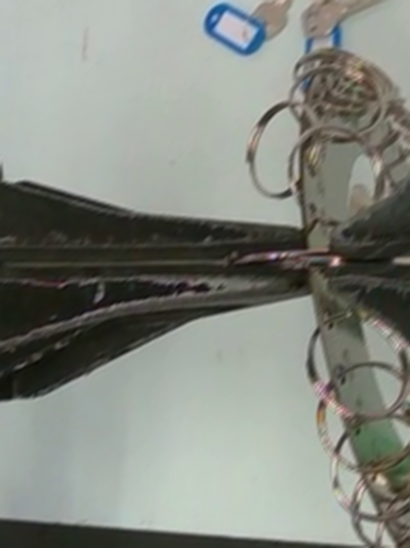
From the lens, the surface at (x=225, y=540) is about 43.7 cm away.
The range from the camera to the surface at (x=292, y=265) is 16.4 cm.
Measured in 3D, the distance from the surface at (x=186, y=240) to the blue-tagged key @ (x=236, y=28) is 36.6 cm.
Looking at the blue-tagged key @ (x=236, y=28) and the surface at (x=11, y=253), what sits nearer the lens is the surface at (x=11, y=253).
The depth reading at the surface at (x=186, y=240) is 15.6 cm.
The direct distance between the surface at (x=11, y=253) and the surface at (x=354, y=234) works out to 6.3 cm.
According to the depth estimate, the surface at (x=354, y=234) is 12.7 cm from the camera.
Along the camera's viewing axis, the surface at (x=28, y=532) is 50.6 cm out.
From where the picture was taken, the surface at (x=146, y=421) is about 47.4 cm away.
